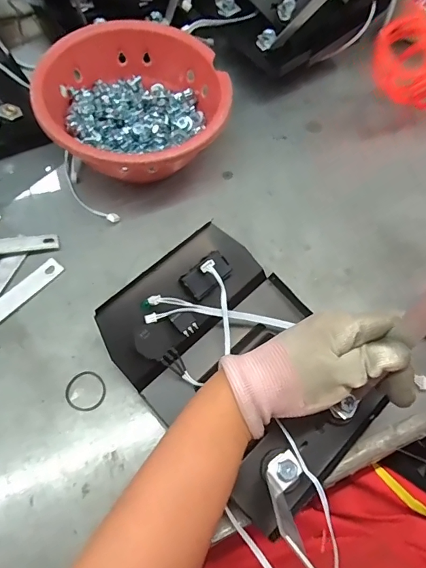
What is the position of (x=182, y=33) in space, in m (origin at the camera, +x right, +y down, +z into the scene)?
(-0.031, -0.253, 0.425)

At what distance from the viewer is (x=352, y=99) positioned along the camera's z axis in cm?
52.3

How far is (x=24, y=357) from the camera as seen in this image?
13.73 inches

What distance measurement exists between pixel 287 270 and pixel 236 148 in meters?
0.157

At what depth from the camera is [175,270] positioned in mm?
349

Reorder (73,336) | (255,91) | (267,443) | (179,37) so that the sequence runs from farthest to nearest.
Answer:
(255,91)
(179,37)
(73,336)
(267,443)

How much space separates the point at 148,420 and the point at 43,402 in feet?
0.278

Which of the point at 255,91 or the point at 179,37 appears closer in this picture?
the point at 179,37

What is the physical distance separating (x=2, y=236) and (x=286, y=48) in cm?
35.9

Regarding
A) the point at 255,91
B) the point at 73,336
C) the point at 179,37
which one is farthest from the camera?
the point at 255,91

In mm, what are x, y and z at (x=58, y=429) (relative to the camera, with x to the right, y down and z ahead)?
(-120, 113, 327)

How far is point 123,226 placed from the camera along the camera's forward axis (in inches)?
16.21

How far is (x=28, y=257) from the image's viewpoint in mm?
385

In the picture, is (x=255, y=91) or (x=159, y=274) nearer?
(x=159, y=274)

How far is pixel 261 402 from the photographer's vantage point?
276mm

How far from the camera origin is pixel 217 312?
343 millimetres

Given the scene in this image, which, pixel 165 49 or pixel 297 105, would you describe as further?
pixel 297 105

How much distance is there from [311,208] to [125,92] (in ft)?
0.745

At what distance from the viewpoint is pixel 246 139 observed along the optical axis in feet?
1.549

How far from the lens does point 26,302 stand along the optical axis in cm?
36.1

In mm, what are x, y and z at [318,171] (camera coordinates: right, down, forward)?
(116, -125, 465)

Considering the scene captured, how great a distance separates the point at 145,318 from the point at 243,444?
120 mm
